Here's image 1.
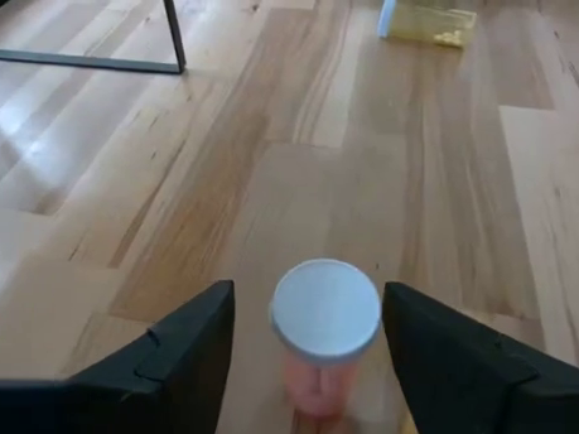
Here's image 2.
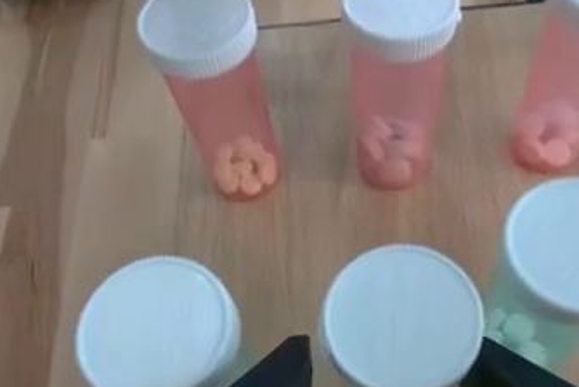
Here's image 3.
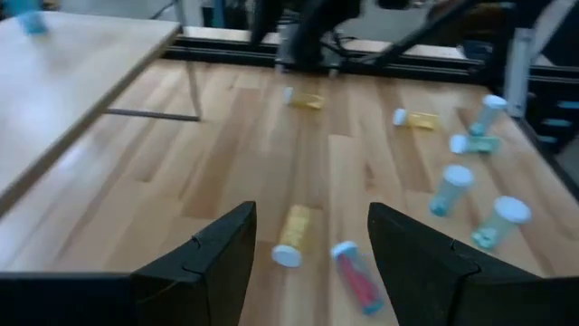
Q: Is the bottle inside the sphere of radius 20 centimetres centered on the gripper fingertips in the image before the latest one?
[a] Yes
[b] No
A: [a] Yes
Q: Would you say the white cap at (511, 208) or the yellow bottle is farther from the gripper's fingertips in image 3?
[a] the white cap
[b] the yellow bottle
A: [a] the white cap
